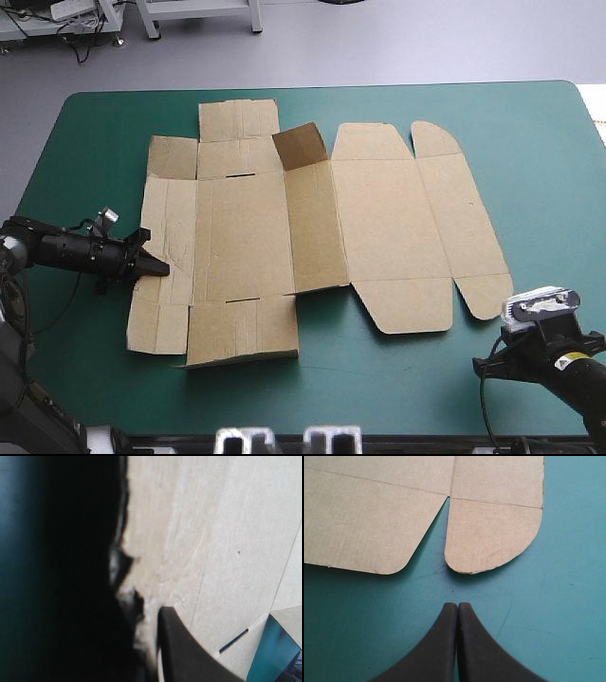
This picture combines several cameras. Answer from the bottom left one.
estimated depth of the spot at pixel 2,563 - 0.068 meters
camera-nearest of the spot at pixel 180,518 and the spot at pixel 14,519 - The spot at pixel 14,519
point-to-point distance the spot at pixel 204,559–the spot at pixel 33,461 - 0.103 meters
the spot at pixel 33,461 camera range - 0.064 meters
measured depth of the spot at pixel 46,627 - 0.086 meters
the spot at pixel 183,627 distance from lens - 0.097 meters
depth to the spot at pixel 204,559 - 0.146 meters
